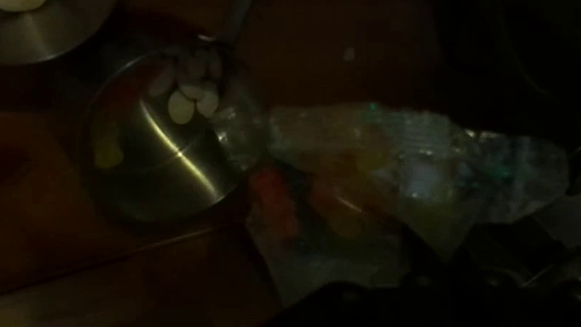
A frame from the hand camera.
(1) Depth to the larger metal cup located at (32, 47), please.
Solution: 18.8 cm
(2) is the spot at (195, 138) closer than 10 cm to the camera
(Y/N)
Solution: N
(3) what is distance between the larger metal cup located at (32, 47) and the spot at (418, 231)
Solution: 14.1 cm
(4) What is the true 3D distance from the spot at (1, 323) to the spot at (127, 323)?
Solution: 5.9 cm
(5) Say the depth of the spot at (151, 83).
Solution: 24.5 cm
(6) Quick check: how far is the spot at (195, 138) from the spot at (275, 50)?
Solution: 6.1 cm
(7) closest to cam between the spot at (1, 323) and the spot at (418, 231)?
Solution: the spot at (418, 231)
